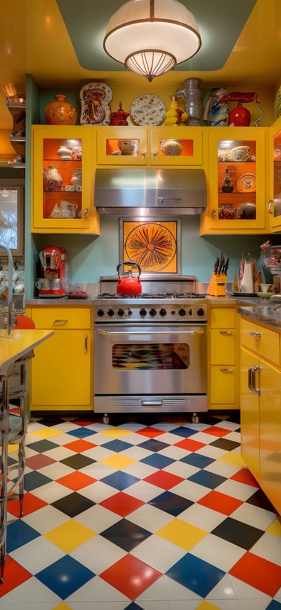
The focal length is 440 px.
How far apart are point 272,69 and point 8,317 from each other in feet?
9.56

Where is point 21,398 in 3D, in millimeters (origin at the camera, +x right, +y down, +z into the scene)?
(-530, 416, 1975)

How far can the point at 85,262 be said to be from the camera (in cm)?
391

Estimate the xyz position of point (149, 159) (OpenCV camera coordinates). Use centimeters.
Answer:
(7, -116, 355)

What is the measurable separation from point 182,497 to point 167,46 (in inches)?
87.7

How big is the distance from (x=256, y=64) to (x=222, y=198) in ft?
3.36

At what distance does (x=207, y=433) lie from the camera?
10.1 feet

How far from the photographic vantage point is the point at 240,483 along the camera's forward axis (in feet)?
7.53

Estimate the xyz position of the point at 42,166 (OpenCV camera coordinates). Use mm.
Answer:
(-780, -1101, 3536)

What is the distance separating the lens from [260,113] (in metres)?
3.86

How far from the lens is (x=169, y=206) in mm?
3504

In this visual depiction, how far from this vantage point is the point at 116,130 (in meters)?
3.54

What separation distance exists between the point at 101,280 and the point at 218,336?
1.16 m

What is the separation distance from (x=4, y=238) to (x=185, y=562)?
141 inches

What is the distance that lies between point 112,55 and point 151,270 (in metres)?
1.88

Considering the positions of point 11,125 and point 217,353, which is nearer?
point 217,353

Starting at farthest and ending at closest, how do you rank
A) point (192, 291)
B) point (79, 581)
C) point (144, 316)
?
point (192, 291), point (144, 316), point (79, 581)

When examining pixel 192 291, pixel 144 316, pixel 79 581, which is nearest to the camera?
pixel 79 581

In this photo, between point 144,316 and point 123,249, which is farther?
point 123,249

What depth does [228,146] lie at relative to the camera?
3605 mm

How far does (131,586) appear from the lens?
4.94 feet

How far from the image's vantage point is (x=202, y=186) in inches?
138

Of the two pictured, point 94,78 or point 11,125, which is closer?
point 94,78
